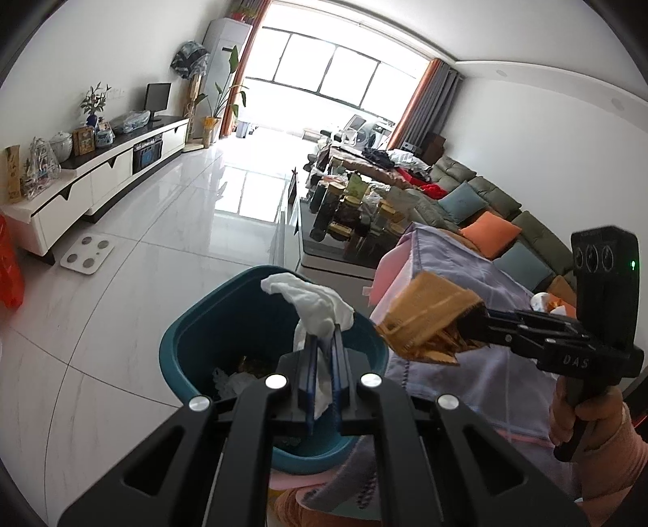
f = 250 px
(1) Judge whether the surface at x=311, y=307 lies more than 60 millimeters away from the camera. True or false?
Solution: true
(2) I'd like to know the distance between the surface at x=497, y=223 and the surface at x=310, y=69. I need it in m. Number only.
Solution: 4.257
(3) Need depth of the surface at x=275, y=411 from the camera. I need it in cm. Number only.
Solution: 6.8
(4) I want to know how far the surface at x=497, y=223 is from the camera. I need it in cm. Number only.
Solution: 163.3
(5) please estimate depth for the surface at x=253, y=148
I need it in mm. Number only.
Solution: 2926
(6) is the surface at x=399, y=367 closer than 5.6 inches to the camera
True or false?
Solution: false
